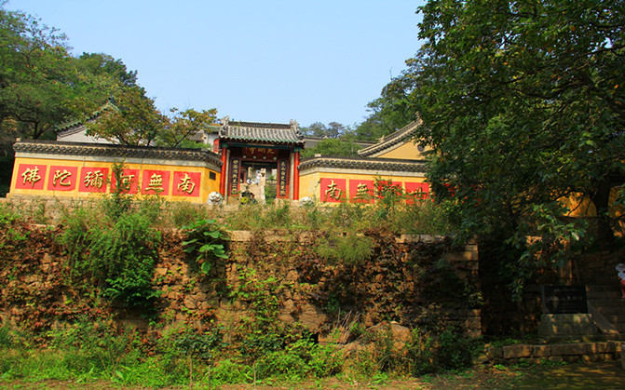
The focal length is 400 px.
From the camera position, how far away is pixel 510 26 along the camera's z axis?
5770mm

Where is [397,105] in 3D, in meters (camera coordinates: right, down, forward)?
(3.85, -4.06, 18.20)

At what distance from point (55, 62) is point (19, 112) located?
713 cm

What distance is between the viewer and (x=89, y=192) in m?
14.6

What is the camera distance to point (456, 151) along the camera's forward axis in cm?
832

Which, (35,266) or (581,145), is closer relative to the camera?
(581,145)

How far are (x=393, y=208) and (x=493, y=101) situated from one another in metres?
3.64

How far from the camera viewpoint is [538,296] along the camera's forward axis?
855 cm

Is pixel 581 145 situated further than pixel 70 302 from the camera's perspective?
No

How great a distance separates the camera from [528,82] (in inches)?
234

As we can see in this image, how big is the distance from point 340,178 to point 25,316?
1161 cm

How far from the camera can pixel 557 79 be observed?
5.73 meters

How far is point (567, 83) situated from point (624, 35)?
83 cm

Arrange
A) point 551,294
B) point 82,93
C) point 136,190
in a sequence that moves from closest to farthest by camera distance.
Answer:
point 551,294 < point 136,190 < point 82,93

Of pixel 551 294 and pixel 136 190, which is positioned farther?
pixel 136 190

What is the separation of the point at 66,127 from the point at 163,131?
8.46 meters

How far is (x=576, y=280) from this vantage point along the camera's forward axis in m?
9.41

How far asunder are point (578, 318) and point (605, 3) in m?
6.13

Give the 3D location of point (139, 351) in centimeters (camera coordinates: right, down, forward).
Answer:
(-299, 270, 693)

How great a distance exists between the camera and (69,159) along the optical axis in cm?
1476

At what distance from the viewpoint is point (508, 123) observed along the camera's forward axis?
6867mm

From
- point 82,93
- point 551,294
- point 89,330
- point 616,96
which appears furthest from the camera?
point 82,93

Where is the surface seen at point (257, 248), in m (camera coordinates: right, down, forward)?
(-1.05, 1.03, 7.66)
